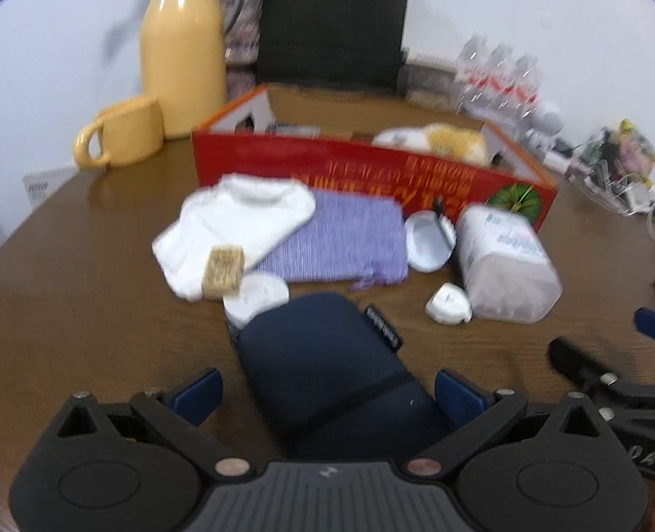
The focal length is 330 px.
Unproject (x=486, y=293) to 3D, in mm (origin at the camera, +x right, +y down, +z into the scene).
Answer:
(104, 16, 194)

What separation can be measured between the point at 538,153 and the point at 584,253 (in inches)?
15.02

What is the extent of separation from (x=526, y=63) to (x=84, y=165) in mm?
822

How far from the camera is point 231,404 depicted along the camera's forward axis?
151 millimetres

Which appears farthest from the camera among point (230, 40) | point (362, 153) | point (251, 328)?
point (230, 40)

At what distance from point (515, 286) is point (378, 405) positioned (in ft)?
0.42

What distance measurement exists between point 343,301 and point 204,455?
12.5 cm

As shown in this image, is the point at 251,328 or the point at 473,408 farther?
the point at 251,328

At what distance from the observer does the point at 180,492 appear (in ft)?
0.15

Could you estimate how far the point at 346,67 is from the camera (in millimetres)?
507

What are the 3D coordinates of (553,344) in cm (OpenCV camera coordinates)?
(12.0, 3.9, 13.9)

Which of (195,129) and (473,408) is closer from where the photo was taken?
(473,408)

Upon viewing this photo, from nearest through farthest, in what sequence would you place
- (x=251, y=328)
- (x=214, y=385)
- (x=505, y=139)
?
1. (x=214, y=385)
2. (x=251, y=328)
3. (x=505, y=139)

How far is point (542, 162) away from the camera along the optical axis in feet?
1.77

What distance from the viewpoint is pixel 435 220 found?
0.735 ft

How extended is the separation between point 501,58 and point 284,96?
47.9 centimetres

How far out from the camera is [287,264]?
0.711 ft

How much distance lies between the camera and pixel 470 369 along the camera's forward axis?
0.581 feet

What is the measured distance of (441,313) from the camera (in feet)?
0.66

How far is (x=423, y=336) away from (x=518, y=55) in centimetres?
70.6

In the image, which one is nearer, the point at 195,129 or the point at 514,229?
the point at 514,229

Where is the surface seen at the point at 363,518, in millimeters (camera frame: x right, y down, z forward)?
(6, 42, 42)

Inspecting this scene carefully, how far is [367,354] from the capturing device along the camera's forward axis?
148 mm
